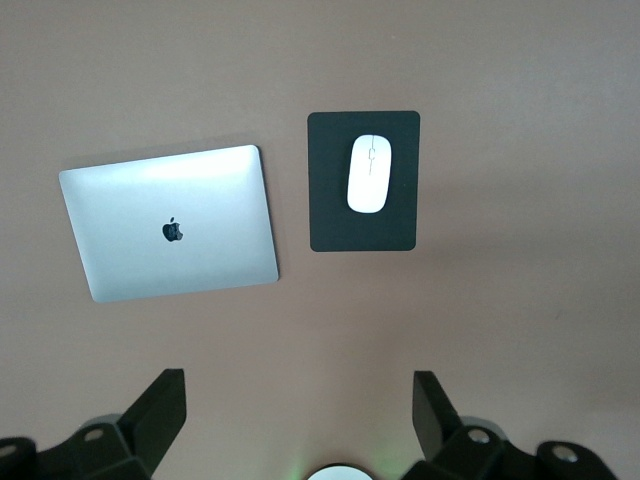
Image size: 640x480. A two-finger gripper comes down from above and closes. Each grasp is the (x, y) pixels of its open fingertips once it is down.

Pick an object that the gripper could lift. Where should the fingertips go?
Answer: [[341, 173], [393, 177]]

